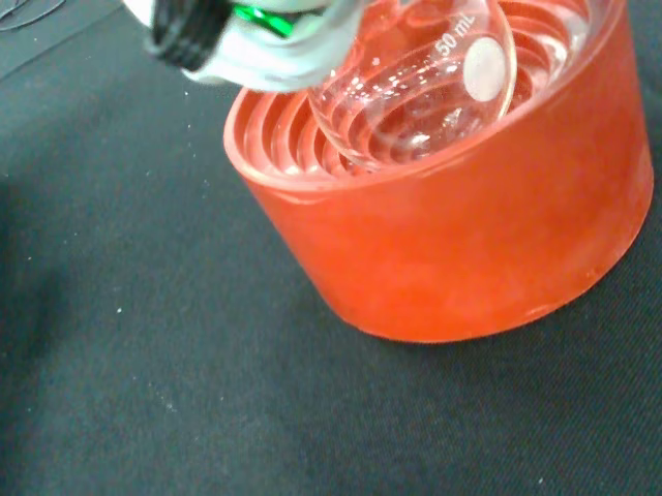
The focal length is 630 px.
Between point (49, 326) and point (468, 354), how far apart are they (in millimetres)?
152

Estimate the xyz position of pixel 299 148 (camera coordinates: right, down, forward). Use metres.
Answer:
(-0.009, -0.026, 0.163)

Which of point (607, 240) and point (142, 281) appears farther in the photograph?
point (142, 281)

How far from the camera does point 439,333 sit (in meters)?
0.143

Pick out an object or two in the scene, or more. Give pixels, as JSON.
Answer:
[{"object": "clear round bulb", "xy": [414, 87]}]

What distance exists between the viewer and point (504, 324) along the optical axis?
13.9 cm

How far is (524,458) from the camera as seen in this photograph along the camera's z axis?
0.403ft

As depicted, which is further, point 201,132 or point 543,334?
point 201,132

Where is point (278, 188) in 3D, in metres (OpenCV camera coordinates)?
(-0.011, -0.012, 0.128)

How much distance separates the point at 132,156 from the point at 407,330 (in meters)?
0.189

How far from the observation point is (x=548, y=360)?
134mm

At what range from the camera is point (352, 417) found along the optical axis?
0.145 meters

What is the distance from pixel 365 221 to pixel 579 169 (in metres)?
0.042

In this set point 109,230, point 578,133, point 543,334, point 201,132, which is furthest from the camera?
point 201,132

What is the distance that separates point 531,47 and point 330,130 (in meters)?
0.052

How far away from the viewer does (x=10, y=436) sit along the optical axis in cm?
19.0

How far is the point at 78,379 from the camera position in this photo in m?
0.196

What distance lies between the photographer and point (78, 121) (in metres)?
0.346
